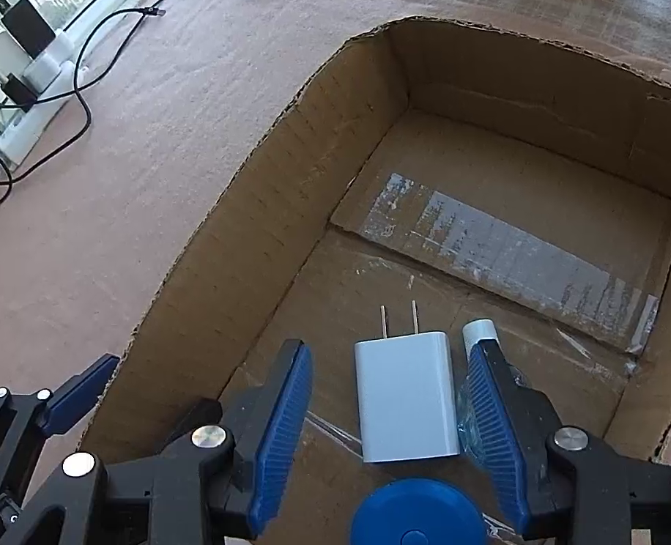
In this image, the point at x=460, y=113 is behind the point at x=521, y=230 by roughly 28 mm.
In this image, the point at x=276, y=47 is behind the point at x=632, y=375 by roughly 157 mm.
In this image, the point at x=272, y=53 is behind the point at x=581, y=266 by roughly 132 mm.
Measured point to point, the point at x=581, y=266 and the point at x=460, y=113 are 98 mm apart.
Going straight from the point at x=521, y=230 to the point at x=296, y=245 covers 102 mm.
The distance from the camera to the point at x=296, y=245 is 209 mm.
